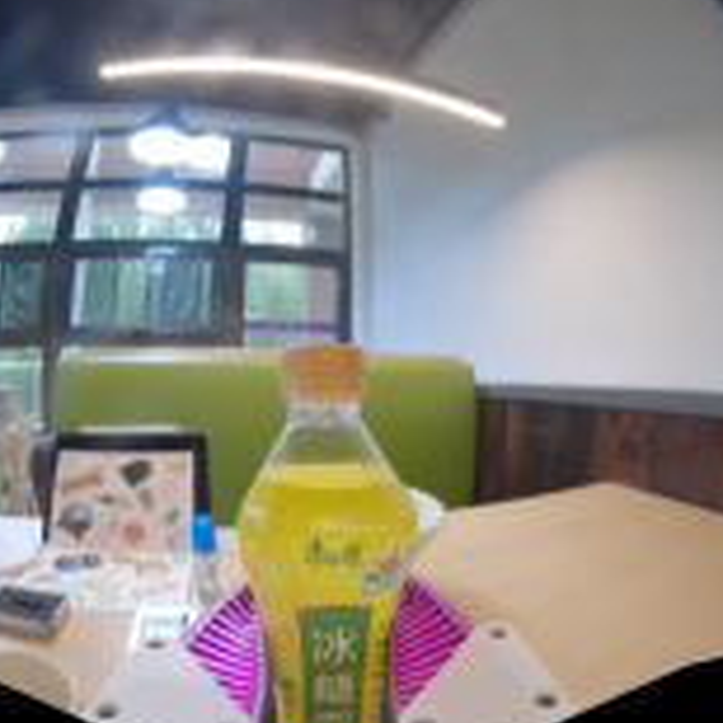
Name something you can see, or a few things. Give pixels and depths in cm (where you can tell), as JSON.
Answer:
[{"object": "small bottle", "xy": [204, 561]}, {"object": "light wooden table", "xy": [645, 556], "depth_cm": 41.7}, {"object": "framed card", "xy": [119, 495], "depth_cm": 45.5}]

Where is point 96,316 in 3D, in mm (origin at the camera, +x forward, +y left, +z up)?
(2263, 1707, 342)

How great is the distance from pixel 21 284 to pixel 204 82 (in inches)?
74.96

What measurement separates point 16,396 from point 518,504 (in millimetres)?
2804

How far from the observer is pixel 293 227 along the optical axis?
9.757 feet

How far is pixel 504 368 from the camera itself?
4.554 feet

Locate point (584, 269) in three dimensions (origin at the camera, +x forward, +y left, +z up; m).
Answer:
(1.043, -0.648, 0.281)

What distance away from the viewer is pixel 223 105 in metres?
2.618

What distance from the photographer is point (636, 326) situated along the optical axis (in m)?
0.865

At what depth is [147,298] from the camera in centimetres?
244.4

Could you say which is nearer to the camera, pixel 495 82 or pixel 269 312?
pixel 495 82

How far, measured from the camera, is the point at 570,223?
1.092 metres

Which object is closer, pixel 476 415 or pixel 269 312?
pixel 476 415

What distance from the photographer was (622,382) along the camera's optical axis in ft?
2.956

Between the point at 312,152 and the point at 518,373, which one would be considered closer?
the point at 518,373

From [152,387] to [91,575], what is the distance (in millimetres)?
709

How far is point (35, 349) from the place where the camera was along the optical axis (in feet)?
6.656

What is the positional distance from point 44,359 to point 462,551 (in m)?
2.690
